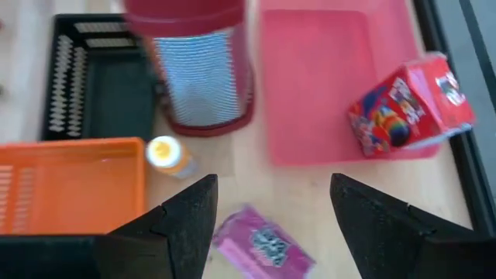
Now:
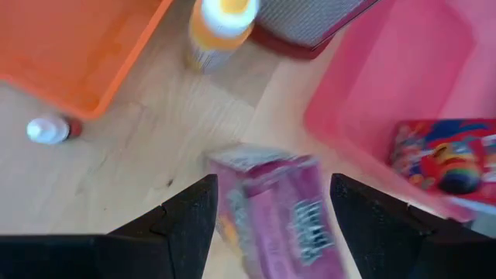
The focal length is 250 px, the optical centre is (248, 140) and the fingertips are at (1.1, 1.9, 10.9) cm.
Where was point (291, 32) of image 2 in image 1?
[220, 119]
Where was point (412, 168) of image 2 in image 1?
[373, 141]
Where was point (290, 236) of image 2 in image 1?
[255, 256]
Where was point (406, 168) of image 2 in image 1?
[370, 143]
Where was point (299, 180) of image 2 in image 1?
[247, 219]
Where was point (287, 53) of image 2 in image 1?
[231, 129]
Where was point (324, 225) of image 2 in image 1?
[278, 238]
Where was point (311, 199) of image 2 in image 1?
[261, 228]
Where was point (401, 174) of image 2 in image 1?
[371, 149]
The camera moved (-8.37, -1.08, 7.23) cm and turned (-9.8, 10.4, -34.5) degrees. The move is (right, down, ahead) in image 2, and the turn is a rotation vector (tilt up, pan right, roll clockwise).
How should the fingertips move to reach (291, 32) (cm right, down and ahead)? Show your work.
Match in image 1: (220, 119)
Lens distortion: small
With the camera's turn undone = (220, 119) rotated by (9.8, -10.4, 34.5) degrees = (205, 49)
Parallax in x = 205 - 291 = -86 px
Pixels from centre = 205 - 248 = -43 px
Depth = (focal length × move right - pixels from centre × move ahead) / parallax = (250 × (-8.37) - (-43) × 7.23) / (-86) = (-2092.5 - (-310.89)) / (-86) = -1781.61 / (-86) = 20.7 cm
Right of the camera = (x - centre x) × depth / focal length = (291 - 248) × 20.7 / 250 = 3.6 cm
Down from the camera = (y - centre y) × depth / focal length = (32 - 140) × 20.7 / 250 = -8.9 cm
From the fingertips = (right, down, depth) - fingertips = (3.6, -8.9, 20.7) - (1.1, 1.9, 10.9) = (2.5, -10.8, 9.8) cm
Between the fingers? no
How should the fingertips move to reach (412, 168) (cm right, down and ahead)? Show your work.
Match in image 1: (373, 141)
Lens distortion: small
With the camera's turn undone = (373, 141) rotated by (9.8, -10.4, 34.5) degrees = (314, 155)
Parallax in x = 314 - 412 = -98 px
Pixels from centre = 314 - 248 = 66 px
Depth = (focal length × move right - pixels from centre × move ahead) / parallax = (250 × (-8.37) - 66 × 7.23) / (-98) = (-2092.5 - 477.18) / (-98) = -2569.68 / (-98) = 26.2 cm
Right of the camera = (x - centre x) × depth / focal length = (412 - 248) × 26.2 / 250 = 17.2 cm
Down from the camera = (y - centre y) × depth / focal length = (168 - 140) × 26.2 / 250 = 2.9 cm
From the fingertips = (right, down, depth) - fingertips = (17.2, 2.9, 26.2) - (1.1, 1.9, 10.9) = (16.1, 1.0, 15.3) cm
Between the fingers? no
